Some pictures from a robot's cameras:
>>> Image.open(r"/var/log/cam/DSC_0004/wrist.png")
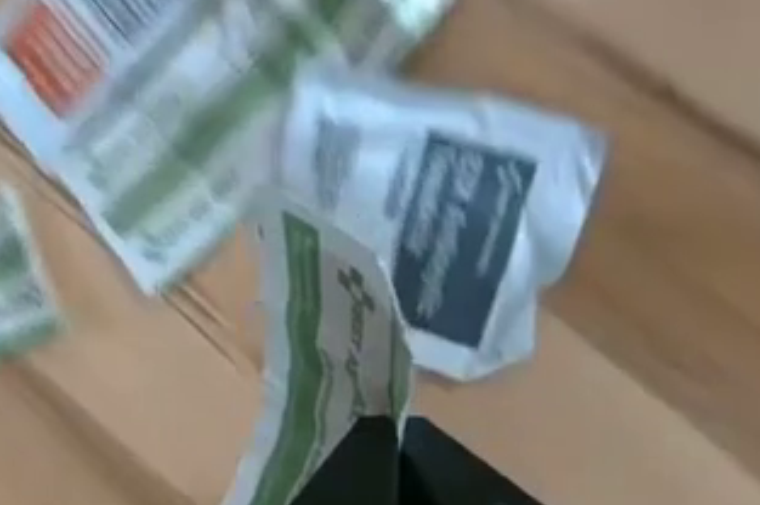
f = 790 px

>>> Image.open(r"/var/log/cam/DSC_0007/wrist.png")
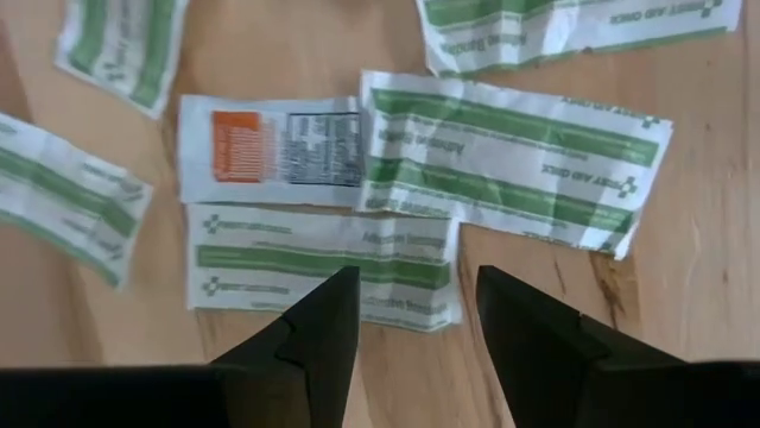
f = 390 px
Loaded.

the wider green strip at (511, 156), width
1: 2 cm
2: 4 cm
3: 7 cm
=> 2: 4 cm
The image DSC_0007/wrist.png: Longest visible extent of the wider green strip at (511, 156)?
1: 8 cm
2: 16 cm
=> 1: 8 cm
